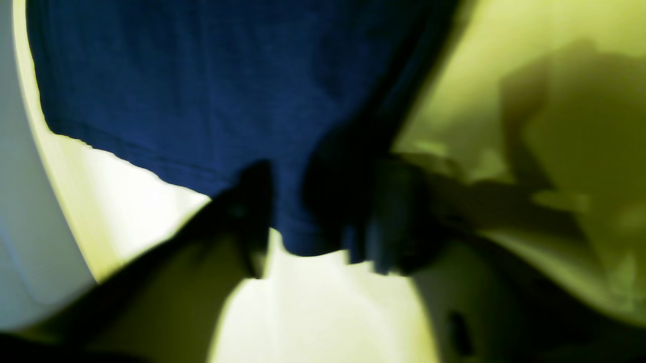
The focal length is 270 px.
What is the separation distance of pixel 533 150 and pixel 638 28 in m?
0.037

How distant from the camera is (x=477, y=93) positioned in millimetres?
86

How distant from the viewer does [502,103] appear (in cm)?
8.5

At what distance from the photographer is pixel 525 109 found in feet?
0.282

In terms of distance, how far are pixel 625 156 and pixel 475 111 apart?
4.3 centimetres

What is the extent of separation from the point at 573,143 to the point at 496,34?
4.1 cm

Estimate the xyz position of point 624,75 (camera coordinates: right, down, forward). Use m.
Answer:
(0.079, -0.029, 0.071)

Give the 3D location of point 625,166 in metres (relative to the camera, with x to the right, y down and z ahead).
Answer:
(0.087, -0.005, 0.079)

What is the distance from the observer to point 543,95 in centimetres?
8.2

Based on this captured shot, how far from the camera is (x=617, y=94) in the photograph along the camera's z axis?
73 millimetres

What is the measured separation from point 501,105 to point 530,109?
10 millimetres

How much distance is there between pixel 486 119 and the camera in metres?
0.088

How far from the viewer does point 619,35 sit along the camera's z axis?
69 millimetres

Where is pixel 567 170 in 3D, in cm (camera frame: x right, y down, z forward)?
(7.5, -0.4, 8.6)

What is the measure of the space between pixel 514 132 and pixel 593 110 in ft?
0.067

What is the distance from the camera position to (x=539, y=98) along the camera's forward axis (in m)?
0.083

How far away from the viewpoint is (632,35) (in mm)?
68
